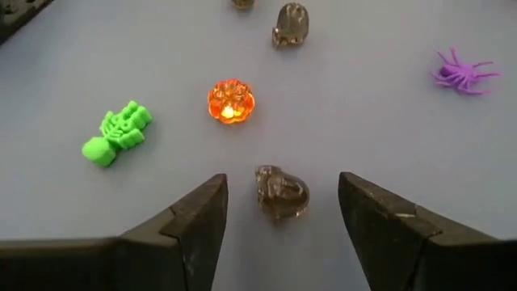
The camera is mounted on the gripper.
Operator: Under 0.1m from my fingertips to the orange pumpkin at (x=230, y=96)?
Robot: yes
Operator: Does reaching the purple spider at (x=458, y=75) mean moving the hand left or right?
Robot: right
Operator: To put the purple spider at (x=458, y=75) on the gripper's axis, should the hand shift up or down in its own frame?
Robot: up
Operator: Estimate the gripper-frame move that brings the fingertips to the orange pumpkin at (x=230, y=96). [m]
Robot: left: 0.024; up: 0.033; forward: 0.036
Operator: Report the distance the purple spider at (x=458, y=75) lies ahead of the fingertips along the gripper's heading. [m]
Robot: 0.049
